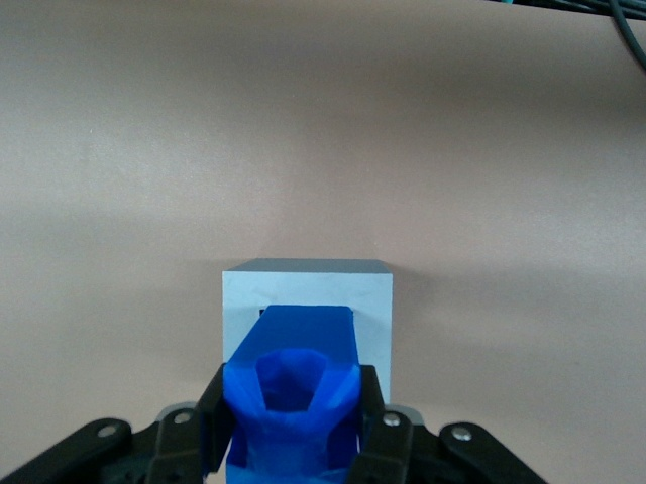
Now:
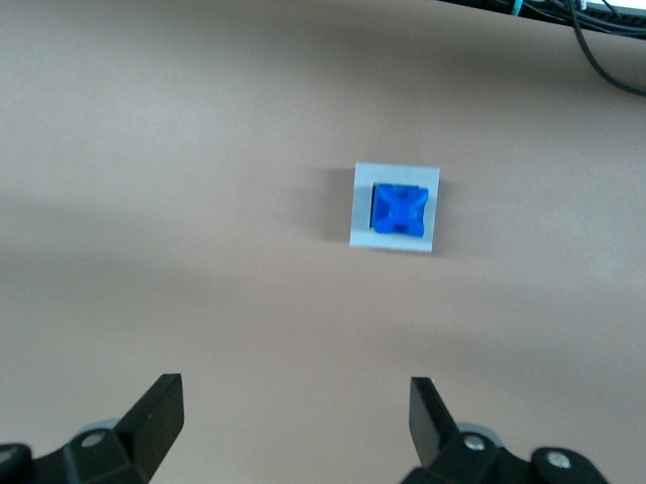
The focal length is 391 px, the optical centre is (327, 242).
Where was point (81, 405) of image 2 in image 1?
out of view
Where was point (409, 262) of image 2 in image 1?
hidden
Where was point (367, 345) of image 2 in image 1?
out of view
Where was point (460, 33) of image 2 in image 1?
[425, 35]
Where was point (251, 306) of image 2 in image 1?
out of view
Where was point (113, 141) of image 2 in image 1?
out of view
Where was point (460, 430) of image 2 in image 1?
on the gripper
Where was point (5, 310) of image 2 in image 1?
out of view
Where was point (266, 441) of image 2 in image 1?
out of view
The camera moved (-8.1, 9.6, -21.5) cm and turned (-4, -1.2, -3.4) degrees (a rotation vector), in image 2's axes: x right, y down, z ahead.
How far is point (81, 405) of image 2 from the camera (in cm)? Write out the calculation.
Same point in image 1: out of view, so can't triangulate
Estimated depth ≈ 54.3 cm
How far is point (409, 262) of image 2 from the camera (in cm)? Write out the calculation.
Same point in image 1: hidden, so can't triangulate
Estimated depth ≈ 51.0 cm
